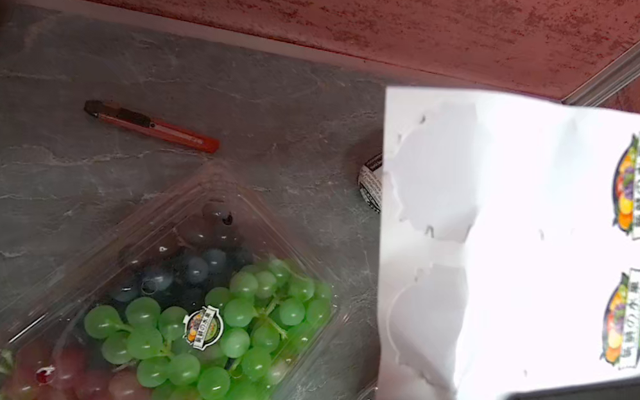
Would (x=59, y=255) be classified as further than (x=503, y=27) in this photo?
No

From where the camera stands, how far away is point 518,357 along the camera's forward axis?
83mm

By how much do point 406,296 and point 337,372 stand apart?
1.084 feet

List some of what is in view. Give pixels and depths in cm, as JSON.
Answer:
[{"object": "sticker sheet", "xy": [524, 230], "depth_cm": 7.9}, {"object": "red box cutter", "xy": [151, 126], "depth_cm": 41.5}, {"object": "round label", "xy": [202, 325], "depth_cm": 27.8}]

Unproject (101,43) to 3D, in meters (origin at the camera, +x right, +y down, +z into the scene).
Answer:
(-0.184, -0.125, 0.437)

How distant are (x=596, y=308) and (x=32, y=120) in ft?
1.374

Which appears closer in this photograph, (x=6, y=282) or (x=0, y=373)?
(x=0, y=373)

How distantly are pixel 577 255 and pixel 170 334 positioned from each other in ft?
0.863

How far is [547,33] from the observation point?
22.60 inches

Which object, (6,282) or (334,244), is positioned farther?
(334,244)

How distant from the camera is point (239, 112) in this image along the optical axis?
459 mm

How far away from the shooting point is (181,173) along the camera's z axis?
41.5 centimetres

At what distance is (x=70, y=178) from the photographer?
382 mm

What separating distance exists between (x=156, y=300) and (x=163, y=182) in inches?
5.16

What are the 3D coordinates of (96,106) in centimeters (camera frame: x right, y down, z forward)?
(-17.5, -6.9, 40.3)

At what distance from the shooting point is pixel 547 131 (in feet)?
0.252

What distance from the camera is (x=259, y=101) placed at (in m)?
0.474

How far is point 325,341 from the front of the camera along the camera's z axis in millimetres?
394
